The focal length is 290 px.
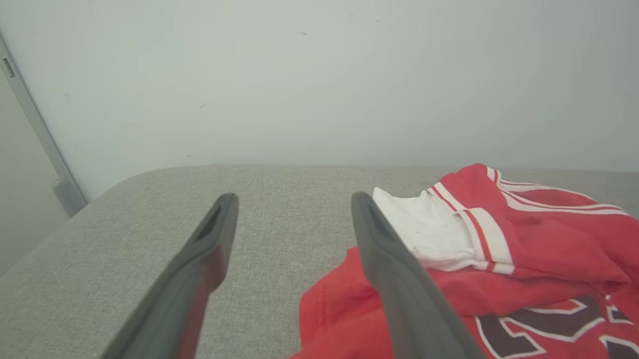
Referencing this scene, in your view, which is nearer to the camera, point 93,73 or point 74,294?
point 74,294

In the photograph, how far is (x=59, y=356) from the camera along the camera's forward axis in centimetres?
18.2

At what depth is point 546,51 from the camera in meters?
0.453

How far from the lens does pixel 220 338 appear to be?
0.190m

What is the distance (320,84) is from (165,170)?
297mm

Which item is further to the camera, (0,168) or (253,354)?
(0,168)

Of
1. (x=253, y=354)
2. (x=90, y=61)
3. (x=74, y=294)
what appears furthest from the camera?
(x=90, y=61)

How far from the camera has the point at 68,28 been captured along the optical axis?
49.3 centimetres

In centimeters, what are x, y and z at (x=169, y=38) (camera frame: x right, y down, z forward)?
(-26.8, -25.1, 49.1)

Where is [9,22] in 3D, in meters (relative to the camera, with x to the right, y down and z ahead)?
(-0.603, -0.307, 0.491)

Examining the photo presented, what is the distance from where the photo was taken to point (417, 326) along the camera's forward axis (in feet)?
0.203

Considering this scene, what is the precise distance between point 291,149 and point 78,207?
59.7 cm

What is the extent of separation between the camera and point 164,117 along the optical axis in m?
0.569

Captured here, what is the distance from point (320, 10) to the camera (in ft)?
1.481

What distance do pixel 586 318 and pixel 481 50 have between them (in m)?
0.426

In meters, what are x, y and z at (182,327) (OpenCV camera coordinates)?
(-0.031, 0.033, 0.061)

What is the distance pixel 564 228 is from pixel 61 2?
30.44 inches

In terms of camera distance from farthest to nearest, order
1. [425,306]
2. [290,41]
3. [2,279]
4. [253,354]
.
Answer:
[290,41]
[2,279]
[253,354]
[425,306]

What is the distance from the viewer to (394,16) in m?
0.447

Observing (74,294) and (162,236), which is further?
(162,236)

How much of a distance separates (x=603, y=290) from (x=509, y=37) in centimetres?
41.7

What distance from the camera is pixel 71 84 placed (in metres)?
0.549

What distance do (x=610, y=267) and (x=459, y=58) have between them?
39.4cm
